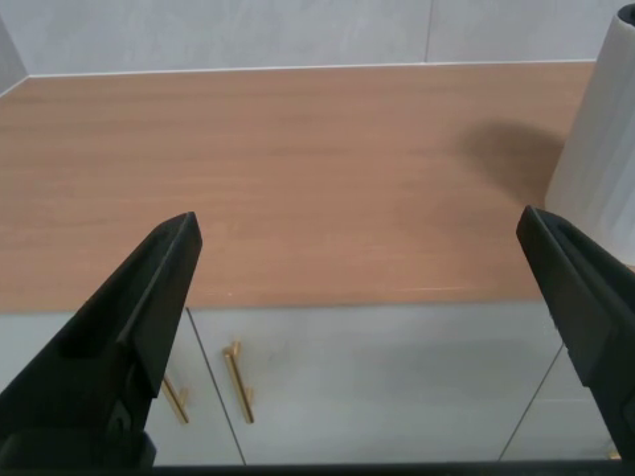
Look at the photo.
> Depth estimate for the point at 61,74, please. In m, please. Round it. Leave out the unit.
0.86
> Determine whether the point at 590,422 is positioned at a distance of less than 0.9 m from the camera. True or false?
True.
> How far is the point at 508,175 from where the picture was taken (m)? Round it. Leave out the unit.
0.53
> From the camera's point of view, is the point at 267,296 more than 0.3 m away? True or false?
True.
> Depth of the point at 450,436 from the viewer (m)? Round it. Leave out the unit.
0.63
